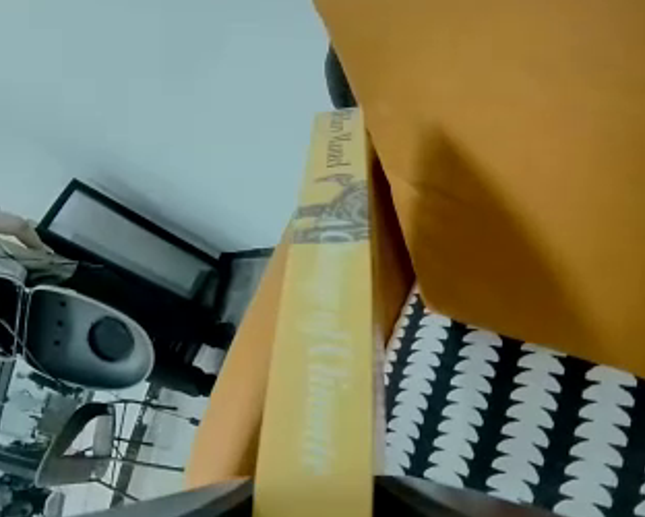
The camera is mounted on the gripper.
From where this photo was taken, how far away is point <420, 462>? 280 mm.
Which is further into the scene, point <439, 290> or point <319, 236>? Point <439, 290>.
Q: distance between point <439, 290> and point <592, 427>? 200 mm.
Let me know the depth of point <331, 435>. 77 mm.
